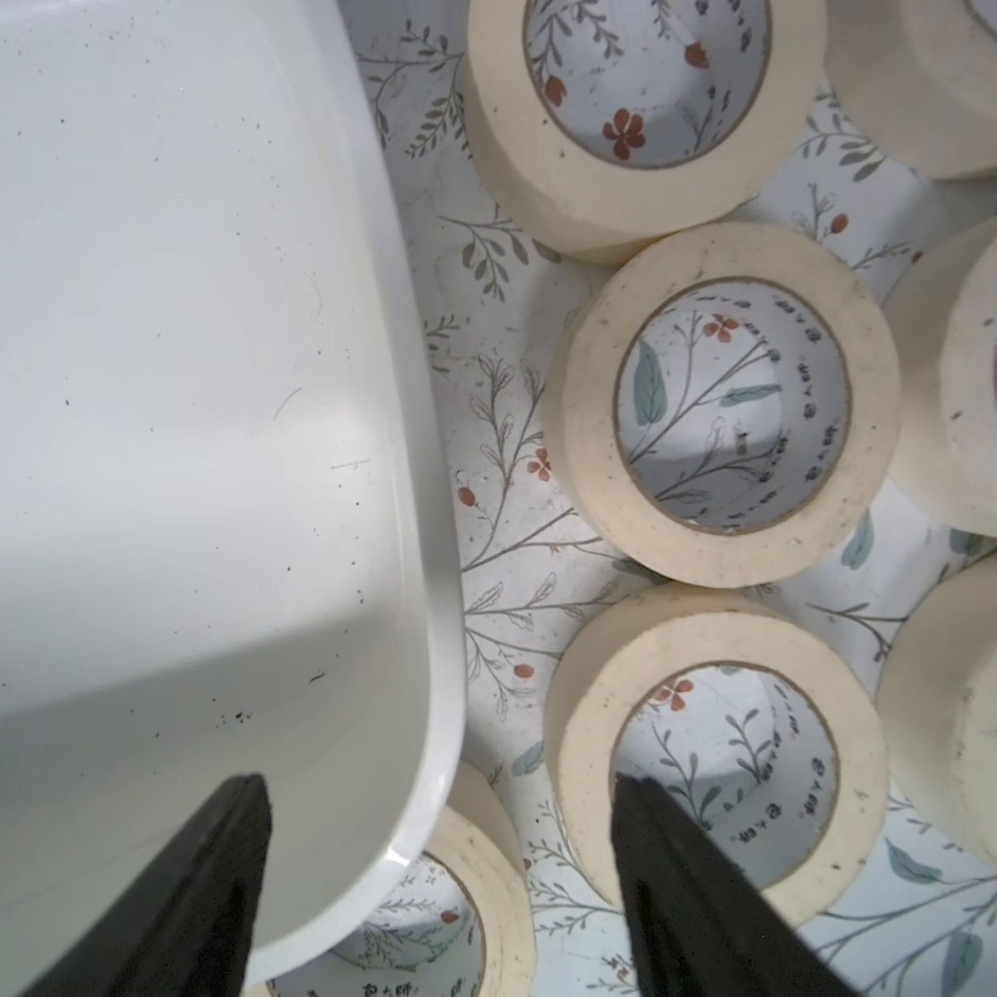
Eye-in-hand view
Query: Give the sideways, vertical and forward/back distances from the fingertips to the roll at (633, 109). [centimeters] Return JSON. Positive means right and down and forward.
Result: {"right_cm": 7.1, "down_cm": -11.5, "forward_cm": 19.8}
